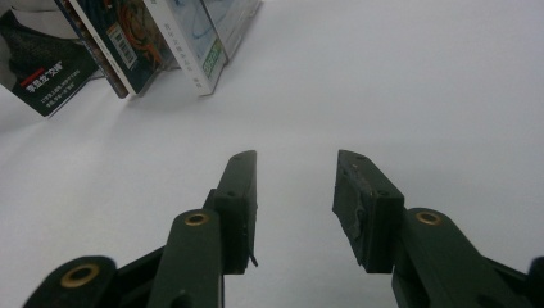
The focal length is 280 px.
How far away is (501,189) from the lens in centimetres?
13.9

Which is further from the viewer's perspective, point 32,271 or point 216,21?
point 216,21

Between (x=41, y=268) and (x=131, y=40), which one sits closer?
(x=41, y=268)

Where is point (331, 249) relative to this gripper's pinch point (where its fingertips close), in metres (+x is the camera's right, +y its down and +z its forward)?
(0.022, 0.043, 0.032)

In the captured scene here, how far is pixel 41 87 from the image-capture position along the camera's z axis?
0.316 meters

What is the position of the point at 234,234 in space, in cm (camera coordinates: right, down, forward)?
(-1.0, 2.1, 7.5)

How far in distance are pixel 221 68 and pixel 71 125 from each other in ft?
0.589

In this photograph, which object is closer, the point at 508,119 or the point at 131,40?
the point at 508,119

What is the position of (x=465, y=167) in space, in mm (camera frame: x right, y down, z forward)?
(105, 7, 151)

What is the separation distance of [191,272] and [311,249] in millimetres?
105

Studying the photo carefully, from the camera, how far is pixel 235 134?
21.9 cm

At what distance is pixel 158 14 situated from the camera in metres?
0.201

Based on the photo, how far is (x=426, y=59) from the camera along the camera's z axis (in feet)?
0.690

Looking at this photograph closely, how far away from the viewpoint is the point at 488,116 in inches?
6.55

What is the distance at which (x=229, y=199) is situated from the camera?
7.3cm

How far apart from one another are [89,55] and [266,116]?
0.270m

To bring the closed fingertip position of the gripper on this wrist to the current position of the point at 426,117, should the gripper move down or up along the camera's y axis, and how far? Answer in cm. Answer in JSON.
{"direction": "up", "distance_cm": 3.0}

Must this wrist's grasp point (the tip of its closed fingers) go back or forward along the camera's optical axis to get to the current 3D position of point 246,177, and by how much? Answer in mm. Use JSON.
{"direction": "back", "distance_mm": 28}

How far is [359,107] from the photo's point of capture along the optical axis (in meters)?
0.199

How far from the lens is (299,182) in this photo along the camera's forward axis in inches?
6.88

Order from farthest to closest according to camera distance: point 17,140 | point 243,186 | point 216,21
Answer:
1. point 17,140
2. point 216,21
3. point 243,186

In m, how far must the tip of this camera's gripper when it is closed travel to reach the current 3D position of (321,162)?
0.071

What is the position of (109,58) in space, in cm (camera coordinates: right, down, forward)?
(-14.9, -8.8, 25.4)

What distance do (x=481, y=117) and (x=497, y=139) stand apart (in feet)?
0.059

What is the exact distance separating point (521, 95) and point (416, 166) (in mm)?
82

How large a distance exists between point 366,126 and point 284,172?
6.3cm

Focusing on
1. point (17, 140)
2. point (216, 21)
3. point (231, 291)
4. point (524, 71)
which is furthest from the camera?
point (17, 140)
